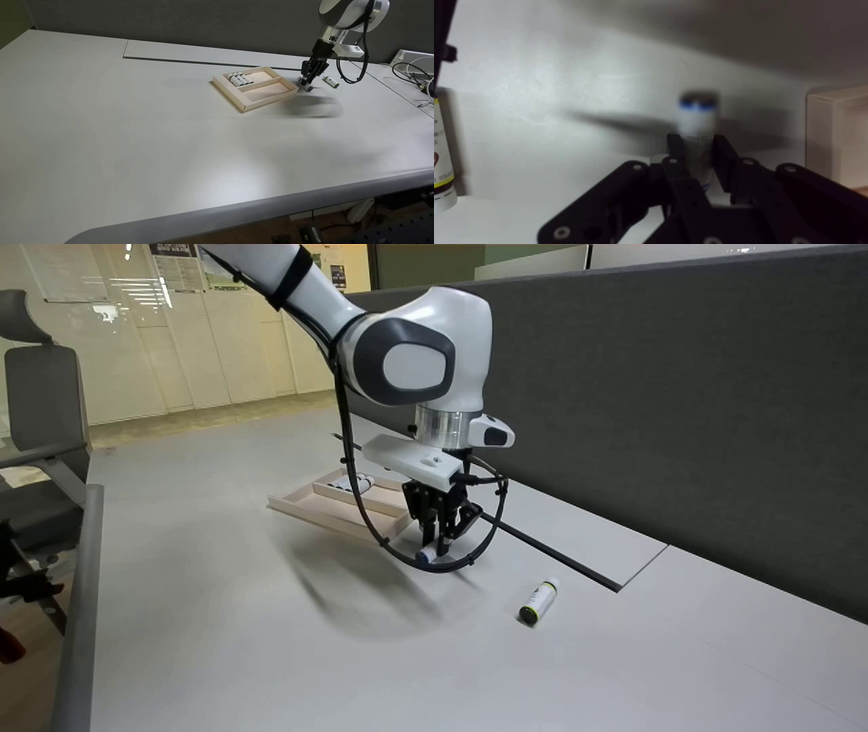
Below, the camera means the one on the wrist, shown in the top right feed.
Looking at the blue-banded bottle @ <697, 120> and the point at <732, 165>, the camera sits closer to the point at <732, 165>.
The segment joining the blue-banded bottle @ <697, 120> and the point at <841, 109> has a length of 0.100 m.
Ranking the point at <714, 228> and the point at <452, 134> by depth, the farther comes out as the point at <452, 134>.
The photo places the point at <840, 59> at a depth of 0.175 m.
As for the point at <541, 213> and the point at <706, 139>, the farther away is the point at <541, 213>.
Measured from the camera, the point at <841, 109> is 0.170 m away.
